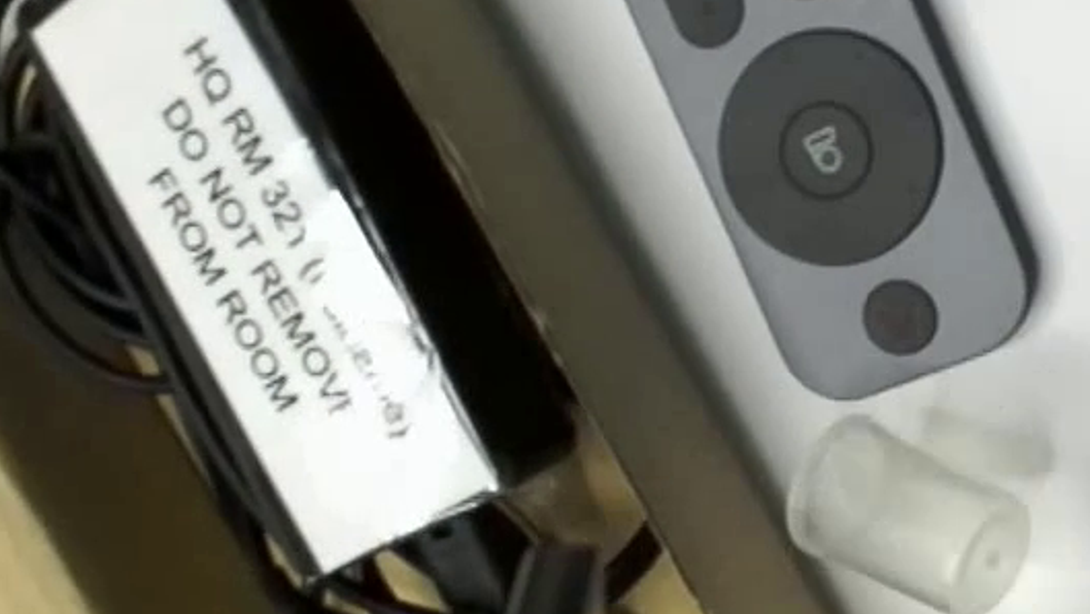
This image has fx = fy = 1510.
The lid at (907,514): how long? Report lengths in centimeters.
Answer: 4.3 centimeters
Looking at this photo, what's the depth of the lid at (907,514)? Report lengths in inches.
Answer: 10.7 inches
